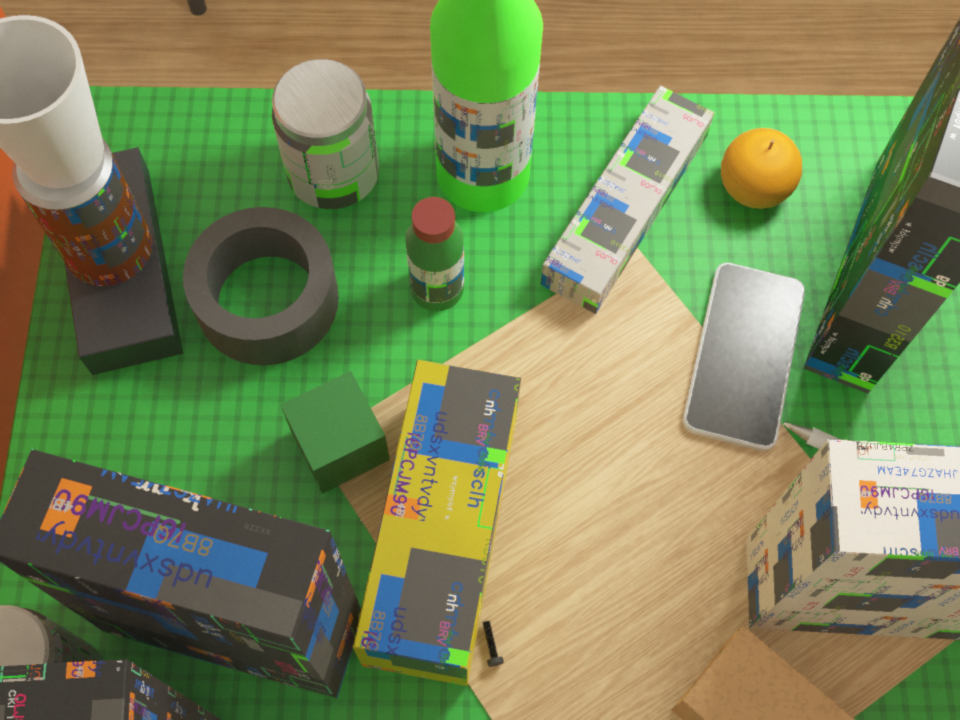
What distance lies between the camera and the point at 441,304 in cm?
93.6

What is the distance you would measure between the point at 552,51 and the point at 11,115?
1306 millimetres

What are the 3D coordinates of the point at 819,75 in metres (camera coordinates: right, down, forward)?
(0.547, -0.458, 1.966)

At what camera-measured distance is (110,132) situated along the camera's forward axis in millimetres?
1007

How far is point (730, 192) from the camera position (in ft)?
3.16

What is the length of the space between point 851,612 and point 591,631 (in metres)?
0.18

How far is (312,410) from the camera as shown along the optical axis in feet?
2.80

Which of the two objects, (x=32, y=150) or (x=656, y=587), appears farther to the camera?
(x=656, y=587)

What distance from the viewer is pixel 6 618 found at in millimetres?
726

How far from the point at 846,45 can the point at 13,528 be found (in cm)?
169.8

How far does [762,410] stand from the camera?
2.971ft

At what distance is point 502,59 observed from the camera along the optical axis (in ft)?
2.64

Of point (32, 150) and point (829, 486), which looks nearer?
point (829, 486)

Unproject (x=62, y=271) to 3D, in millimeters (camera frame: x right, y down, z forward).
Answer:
(-327, -69, 957)

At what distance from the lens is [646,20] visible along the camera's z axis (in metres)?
2.01

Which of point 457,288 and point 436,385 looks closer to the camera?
point 436,385

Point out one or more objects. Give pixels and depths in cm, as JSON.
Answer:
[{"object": "cube", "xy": [336, 431], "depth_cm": 84.7}, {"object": "bolt", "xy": [491, 646], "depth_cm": 83.7}]

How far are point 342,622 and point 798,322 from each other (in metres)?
0.42
